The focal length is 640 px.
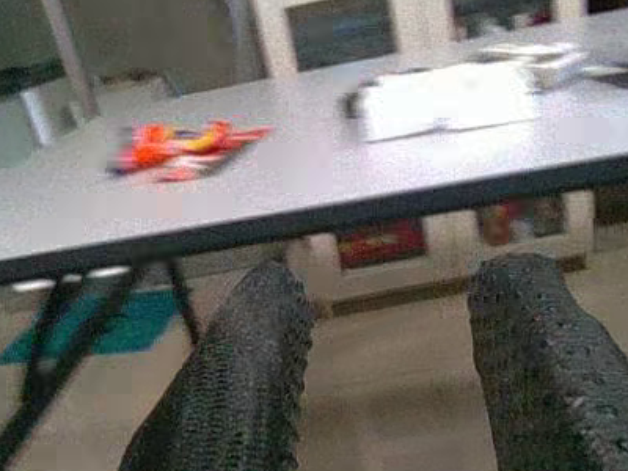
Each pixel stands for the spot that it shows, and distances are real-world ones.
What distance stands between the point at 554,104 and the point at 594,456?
55.8 cm

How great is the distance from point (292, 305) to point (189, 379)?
0.071 feet

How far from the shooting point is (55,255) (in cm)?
48.8

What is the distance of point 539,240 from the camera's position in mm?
1601

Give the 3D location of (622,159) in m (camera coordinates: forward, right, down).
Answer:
(0.414, 0.205, -0.050)

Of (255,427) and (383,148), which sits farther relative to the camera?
(383,148)

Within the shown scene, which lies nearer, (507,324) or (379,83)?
(507,324)

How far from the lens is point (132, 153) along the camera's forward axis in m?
0.656

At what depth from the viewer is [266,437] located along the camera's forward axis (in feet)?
0.214

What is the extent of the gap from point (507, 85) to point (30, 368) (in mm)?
593

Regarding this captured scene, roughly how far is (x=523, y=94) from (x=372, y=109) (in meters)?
0.129

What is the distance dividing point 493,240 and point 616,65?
1.028m

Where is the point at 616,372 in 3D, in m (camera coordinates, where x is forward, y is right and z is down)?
(0.066, 0.032, 0.015)

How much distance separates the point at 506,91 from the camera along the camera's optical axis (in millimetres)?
537

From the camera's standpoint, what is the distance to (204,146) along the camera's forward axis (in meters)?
0.643

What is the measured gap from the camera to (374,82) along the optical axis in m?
0.673

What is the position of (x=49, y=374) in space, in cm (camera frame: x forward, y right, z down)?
(76.3, -31.5, 16.6)

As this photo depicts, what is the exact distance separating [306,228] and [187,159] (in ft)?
0.747

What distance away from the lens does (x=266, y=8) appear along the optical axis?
136.5 cm

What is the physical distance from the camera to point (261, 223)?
0.456 meters
